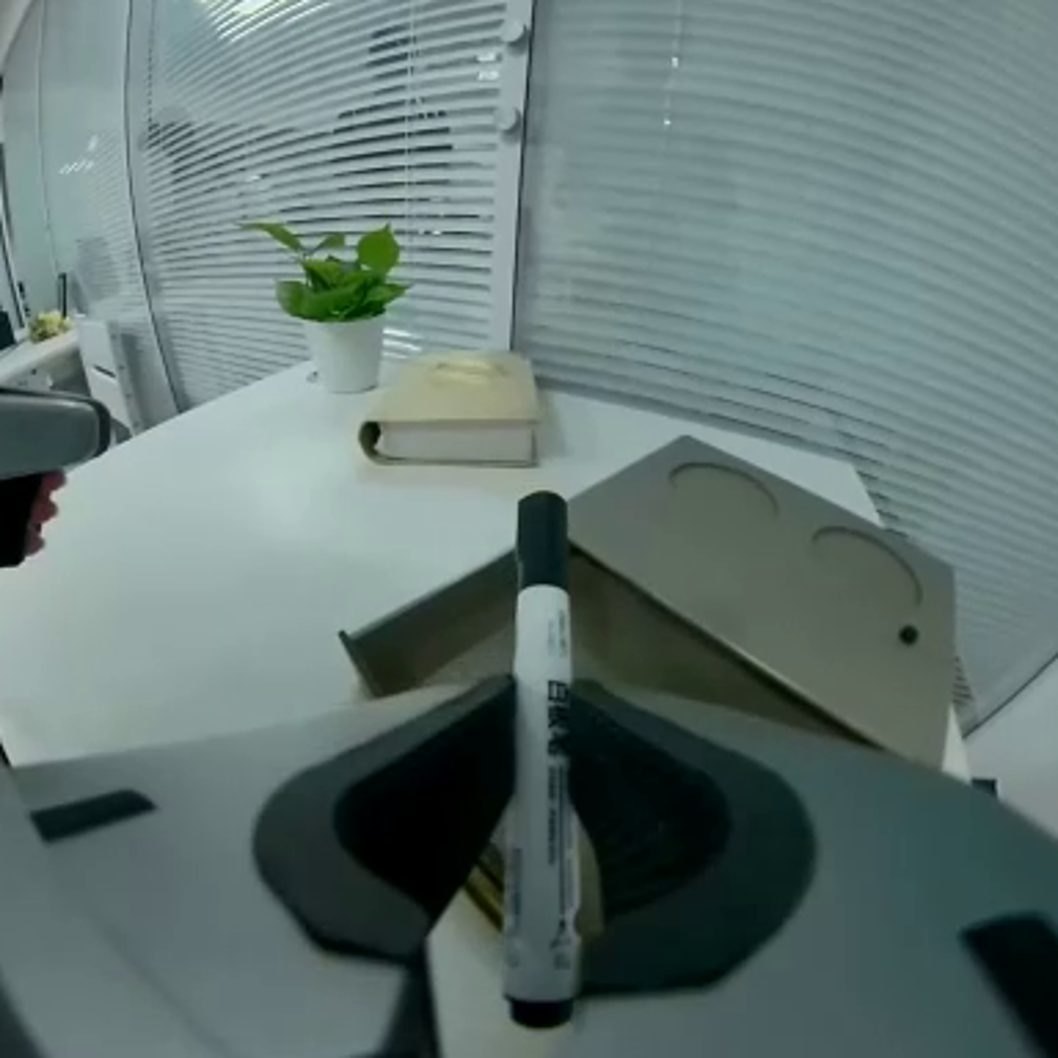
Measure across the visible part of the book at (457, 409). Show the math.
True size ≈ 14.6 cm
Edge pixels: (376, 409), (538, 409)
Apparent size = 538 − 376 = 162 px
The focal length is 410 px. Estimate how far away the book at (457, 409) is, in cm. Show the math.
Distance = focal length × true size / apparent size = 410 × 14.6 / 162 = 37.0 cm
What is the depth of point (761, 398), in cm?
46.8
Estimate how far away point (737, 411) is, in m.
0.49
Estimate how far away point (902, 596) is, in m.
0.20
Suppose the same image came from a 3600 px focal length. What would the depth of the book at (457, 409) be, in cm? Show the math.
Distance = focal length × true size / apparent size = 3600 × 14.6 / 162 = 324.4 cm
